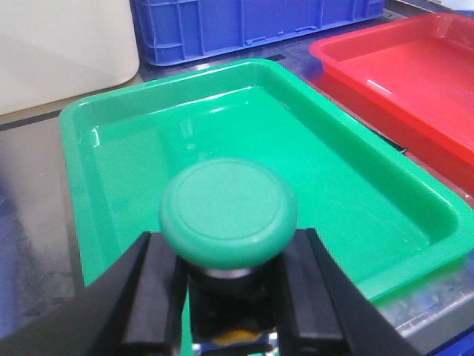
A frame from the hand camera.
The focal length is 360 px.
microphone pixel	Microphone not found.
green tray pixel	(348,144)
